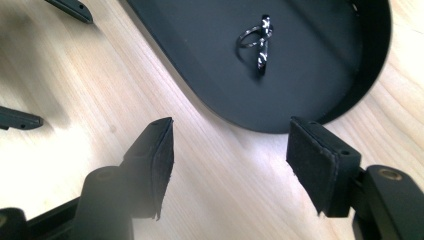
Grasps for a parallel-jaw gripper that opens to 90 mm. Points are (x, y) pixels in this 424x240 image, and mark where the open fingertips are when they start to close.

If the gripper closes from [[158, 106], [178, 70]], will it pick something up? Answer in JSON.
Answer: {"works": false, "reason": "slips"}

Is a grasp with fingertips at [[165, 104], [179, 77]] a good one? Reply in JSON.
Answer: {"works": false, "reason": "slips"}

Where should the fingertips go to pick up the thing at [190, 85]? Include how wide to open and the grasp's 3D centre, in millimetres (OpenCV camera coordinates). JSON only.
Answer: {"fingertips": [[214, 131], [230, 102]], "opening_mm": 26, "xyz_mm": [10, -3, 175]}

